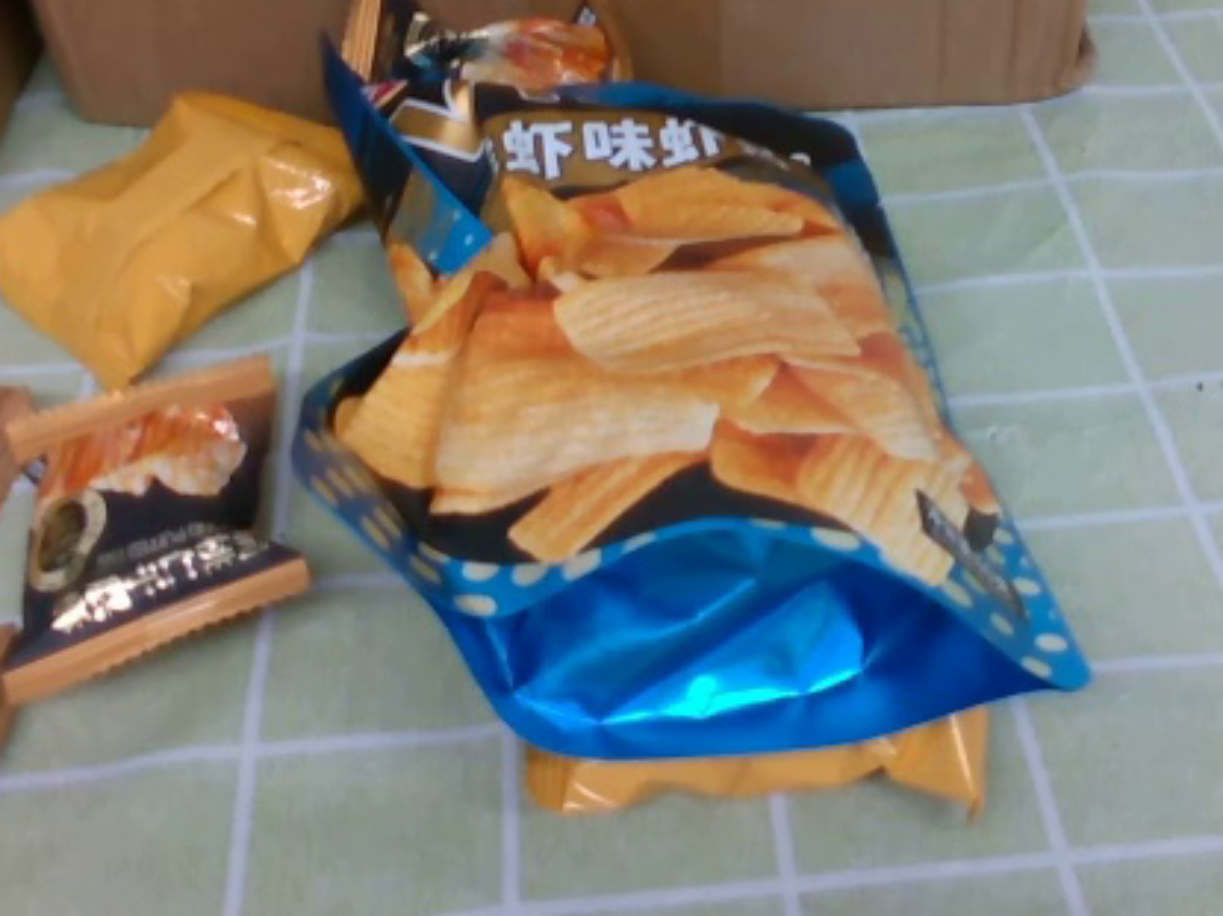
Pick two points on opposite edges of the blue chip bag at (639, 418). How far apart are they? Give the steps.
True span ≈ 12.1 cm
Edges: (312, 391), (961, 445)
Span in pixels = √((961 - 312)² + (445 - 391)²) = 651 px
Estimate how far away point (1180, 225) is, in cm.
45.6
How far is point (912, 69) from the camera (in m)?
0.49
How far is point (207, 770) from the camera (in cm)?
33.5
